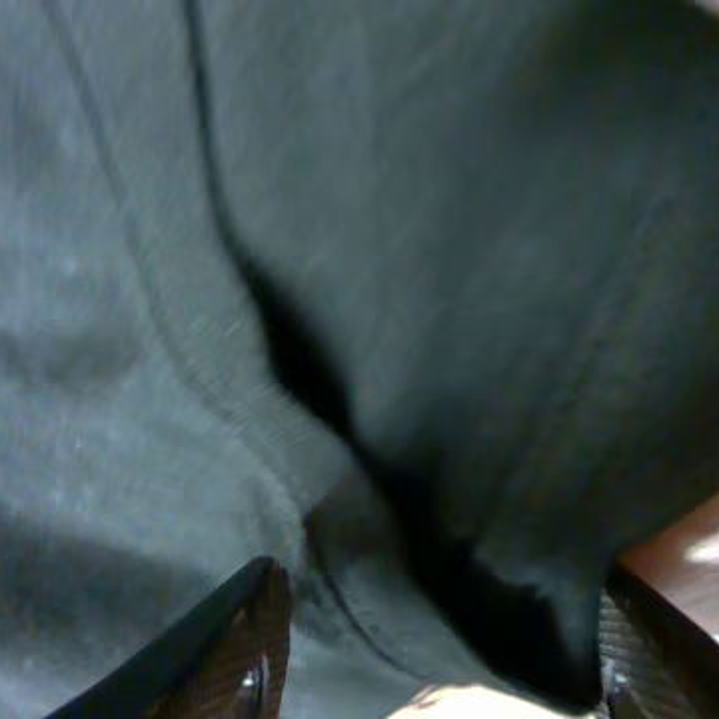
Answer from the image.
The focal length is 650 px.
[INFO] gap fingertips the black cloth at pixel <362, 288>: 5 centimetres.
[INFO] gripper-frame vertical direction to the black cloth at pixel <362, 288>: Up.
